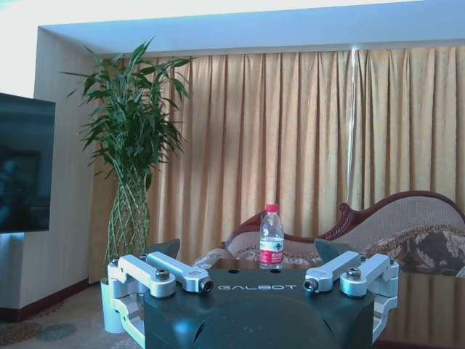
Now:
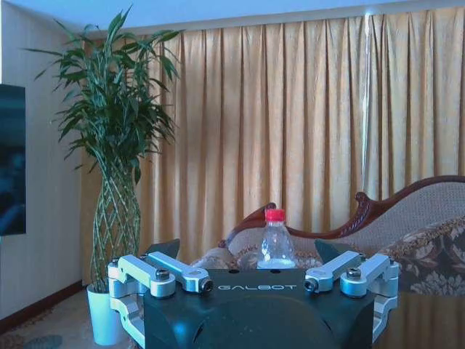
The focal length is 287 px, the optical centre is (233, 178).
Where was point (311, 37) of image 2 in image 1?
[305, 66]
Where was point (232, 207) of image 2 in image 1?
[230, 214]
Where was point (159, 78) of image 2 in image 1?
[169, 97]
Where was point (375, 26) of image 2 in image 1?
[361, 59]
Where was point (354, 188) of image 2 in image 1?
[340, 199]
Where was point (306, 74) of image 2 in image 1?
[300, 98]
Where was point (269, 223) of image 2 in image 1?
[267, 213]
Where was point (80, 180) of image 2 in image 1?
[91, 185]
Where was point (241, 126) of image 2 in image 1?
[241, 142]
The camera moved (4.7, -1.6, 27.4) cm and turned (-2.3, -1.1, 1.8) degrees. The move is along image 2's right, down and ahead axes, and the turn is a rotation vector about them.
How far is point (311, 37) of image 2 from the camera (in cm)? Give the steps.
Same point in image 1: (305, 66)
Lens distortion: small
With the camera's turn undone = (305, 66) rotated by (2.3, 1.1, -1.8) degrees = (308, 50)
Shift in y = 50 - 37 = 13 px
Pixels from centre = 50 - 178 = -128 px
Depth = (focal length · move down - pixels from centre · move ahead) / shift = (287 · (-1.6) - (-128) · 27.4) / 13 = (-459.2 - (-3507.2)) / 13 = 3048 / 13 = 234.5 cm
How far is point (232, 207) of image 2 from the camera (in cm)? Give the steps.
Same point in image 1: (230, 214)
Lens distortion: small
With the camera's turn undone = (230, 214) rotated by (2.3, 1.1, -1.8) degrees = (236, 202)
Shift in y = 202 - 207 = -5 px, too small to triangulate
Estimated depth ≈ 246.7 cm
